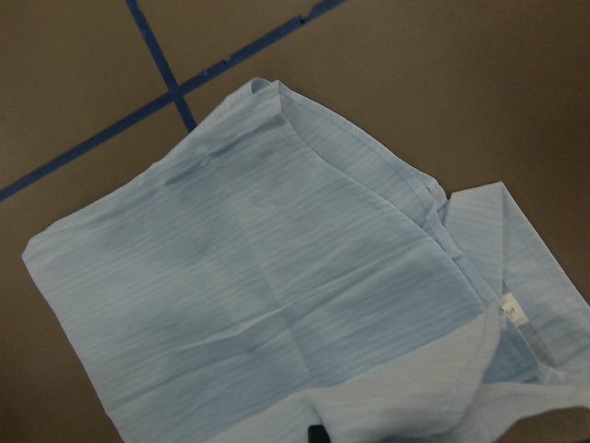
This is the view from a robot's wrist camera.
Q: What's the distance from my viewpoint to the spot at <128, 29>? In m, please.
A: 0.381 m
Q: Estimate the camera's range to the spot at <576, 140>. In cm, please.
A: 31.8 cm
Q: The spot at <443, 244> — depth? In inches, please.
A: 13.1 in
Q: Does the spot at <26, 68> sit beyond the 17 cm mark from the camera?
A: Yes
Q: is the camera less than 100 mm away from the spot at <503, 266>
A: No
